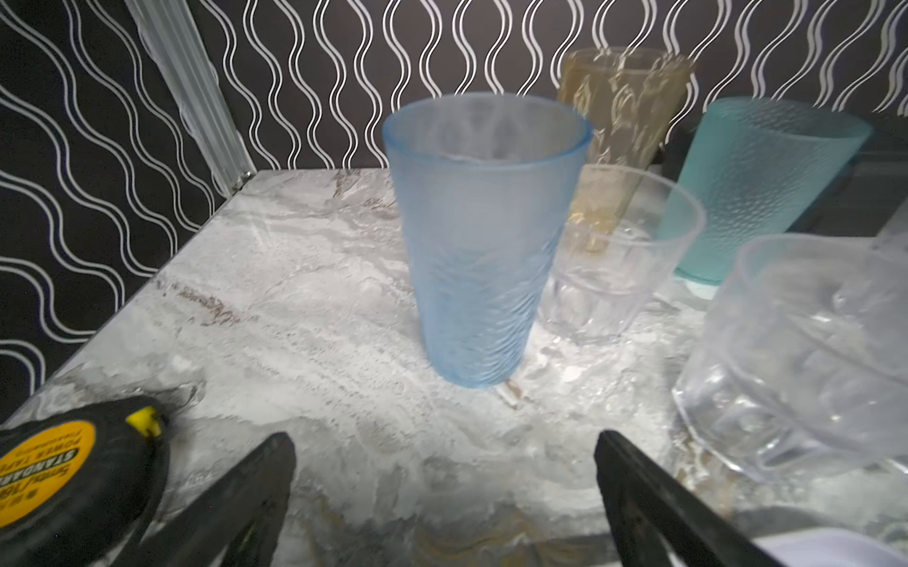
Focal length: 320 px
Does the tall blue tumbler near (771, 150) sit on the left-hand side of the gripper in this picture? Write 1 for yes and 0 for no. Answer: 0
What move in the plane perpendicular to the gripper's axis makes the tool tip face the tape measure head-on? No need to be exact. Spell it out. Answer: Fifteen centimetres to the left, four centimetres down.
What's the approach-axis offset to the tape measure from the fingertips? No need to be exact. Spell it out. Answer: Two centimetres.
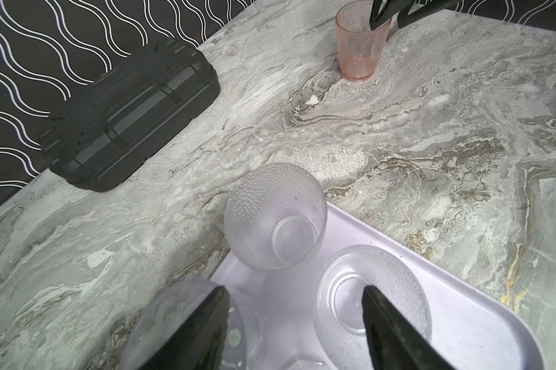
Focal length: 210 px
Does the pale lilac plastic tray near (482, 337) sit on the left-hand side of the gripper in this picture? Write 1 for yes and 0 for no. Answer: 0
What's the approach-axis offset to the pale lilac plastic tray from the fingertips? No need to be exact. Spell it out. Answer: Four centimetres.
